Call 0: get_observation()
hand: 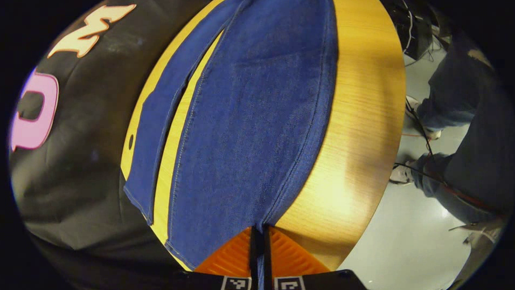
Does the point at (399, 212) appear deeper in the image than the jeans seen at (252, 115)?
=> yes
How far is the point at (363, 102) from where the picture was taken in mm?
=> Roughly 106 mm from the viewpoint.
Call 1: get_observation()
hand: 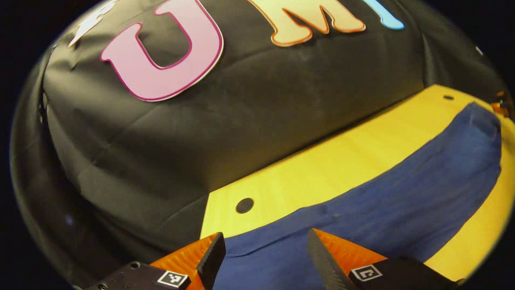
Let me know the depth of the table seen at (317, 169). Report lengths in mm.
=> I'd estimate 413 mm.
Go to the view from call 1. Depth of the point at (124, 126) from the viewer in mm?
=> It's 391 mm away.
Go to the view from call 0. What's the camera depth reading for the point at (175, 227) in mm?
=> I'd say 216 mm.
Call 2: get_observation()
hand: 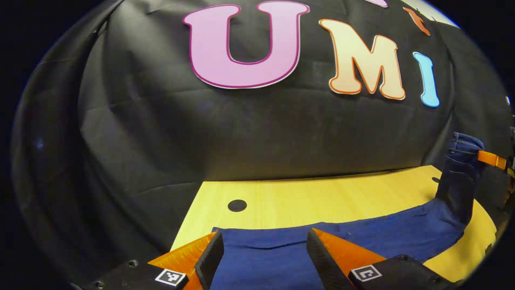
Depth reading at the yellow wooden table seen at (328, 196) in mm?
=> Estimated at 463 mm.
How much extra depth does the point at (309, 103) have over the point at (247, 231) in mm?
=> Around 75 mm, I think.
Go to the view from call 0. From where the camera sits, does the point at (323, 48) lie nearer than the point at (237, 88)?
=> yes
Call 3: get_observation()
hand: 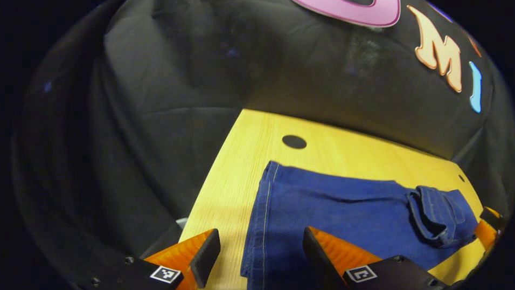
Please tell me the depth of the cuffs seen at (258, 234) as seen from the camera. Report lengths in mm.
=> Roughly 180 mm.
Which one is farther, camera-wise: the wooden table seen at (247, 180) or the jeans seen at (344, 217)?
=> I'd go with the wooden table.
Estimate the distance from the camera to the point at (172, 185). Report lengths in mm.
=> Around 647 mm.
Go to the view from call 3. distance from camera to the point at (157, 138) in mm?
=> Roughly 488 mm from the viewpoint.
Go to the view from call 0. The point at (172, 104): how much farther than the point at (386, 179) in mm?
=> I'd say 192 mm.
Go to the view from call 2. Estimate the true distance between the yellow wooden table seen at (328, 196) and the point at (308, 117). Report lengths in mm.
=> Roughly 270 mm in a straight line.
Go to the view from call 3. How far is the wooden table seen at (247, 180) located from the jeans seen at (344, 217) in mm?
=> Straight line: 164 mm.
